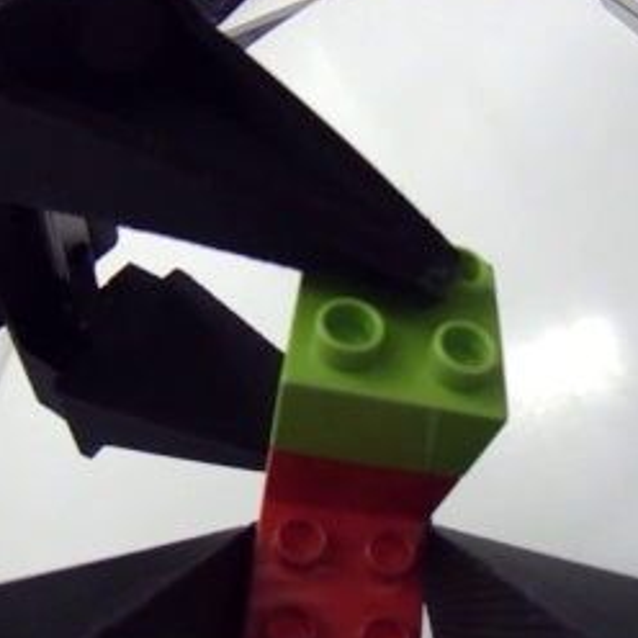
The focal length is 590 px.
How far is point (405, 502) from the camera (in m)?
0.097
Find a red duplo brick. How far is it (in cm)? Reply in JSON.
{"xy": [338, 590], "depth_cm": 9.3}
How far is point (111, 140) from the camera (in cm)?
6.8
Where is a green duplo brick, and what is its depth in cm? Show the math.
Location: (394, 374)
Opposite edges: (288, 344), (503, 369)
Size in the image = sqrt((503 - 288)**2 + (369 - 344)**2) = 216 px
Actual size ~ 2.8 cm
Distance from the camera = focal length * actual size / size in the image = 590 * 2.8 / 216 = 7.6 cm
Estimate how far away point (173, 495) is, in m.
0.361
